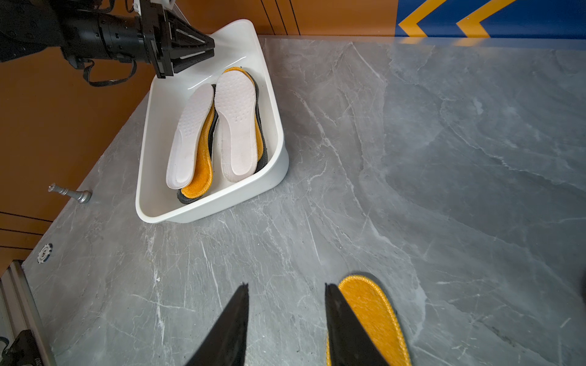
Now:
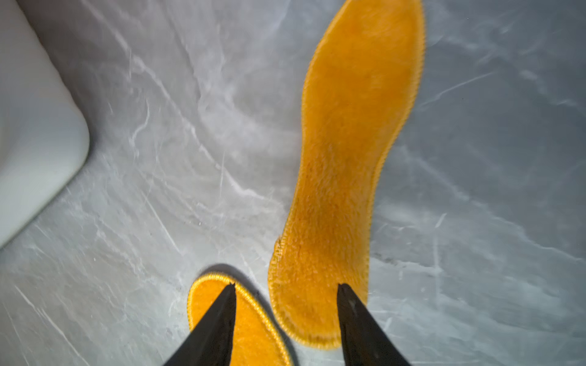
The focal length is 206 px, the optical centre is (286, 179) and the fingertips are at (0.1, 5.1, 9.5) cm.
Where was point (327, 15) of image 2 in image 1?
[466, 146]
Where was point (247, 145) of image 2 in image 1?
[389, 207]
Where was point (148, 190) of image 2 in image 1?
[310, 213]
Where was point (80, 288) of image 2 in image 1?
[242, 259]
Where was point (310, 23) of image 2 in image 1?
[452, 147]
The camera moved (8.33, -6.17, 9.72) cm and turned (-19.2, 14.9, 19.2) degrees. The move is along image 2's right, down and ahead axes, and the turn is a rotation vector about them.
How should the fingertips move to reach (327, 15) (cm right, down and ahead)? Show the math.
Match in image 1: (466, 146)
Lens distortion: small
Corrected for the turn = (466, 146) rotated by (19.2, -14.9, -19.2) degrees = (377, 31)
Disparity in x = 377 - 327 = 50 px
Pixels from centre = 377 - 286 = 91 px
Depth = (focal length * move right - pixels from centre * move ahead) / disparity = (206 * 8.33 - 91 * 9.72) / 50 = (1715.98 - 884.52) / 50 = 831.46 / 50 = 16.6 cm
Right of the camera ~ 3.3 cm
Down from the camera ~ -12.3 cm
Offset = (right, down, depth) - fingertips = (3.3, -12.3, 16.6) - (0.1, 5.1, 9.5) = (3.2, -17.4, 7.1) cm
Between the fingers? no
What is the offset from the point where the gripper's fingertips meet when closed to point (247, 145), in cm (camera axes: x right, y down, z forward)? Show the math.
Match in image 1: (389, 207)
Lens distortion: small
Corrected for the turn = (389, 207) rotated by (19.2, -14.9, -19.2) degrees = (323, 114)
Disparity in x = 323 - 247 = 76 px
Pixels from centre = 323 - 286 = 37 px
Depth = (focal length * move right - pixels from centre * move ahead) / disparity = (206 * 8.33 - 37 * 9.72) / 76 = (1715.98 - 359.64) / 76 = 1356.34 / 76 = 17.8 cm
Right of the camera ~ -3.5 cm
Down from the camera ~ -2.7 cm
Offset = (right, down, depth) - fingertips = (-3.5, -2.7, 17.8) - (0.1, 5.1, 9.5) = (-3.6, -7.8, 8.3) cm
Between the fingers? no
